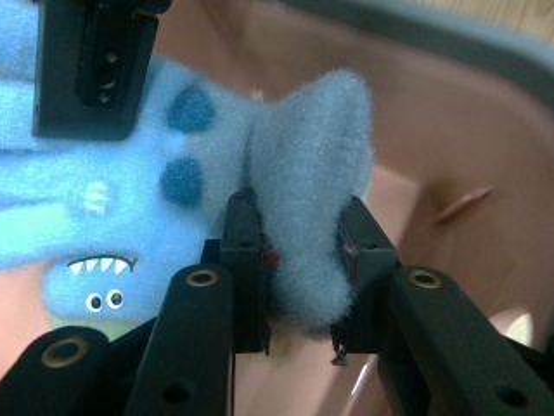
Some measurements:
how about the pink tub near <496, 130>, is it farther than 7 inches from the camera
No

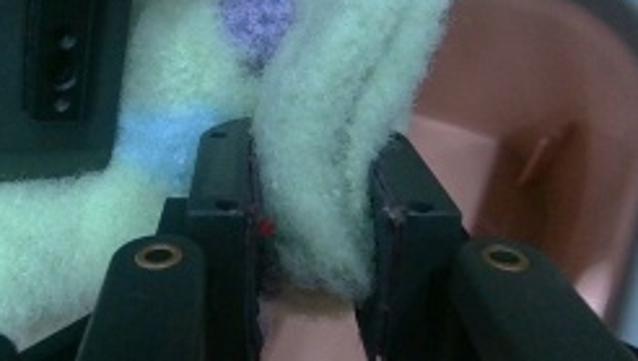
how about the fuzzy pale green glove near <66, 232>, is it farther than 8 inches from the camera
No

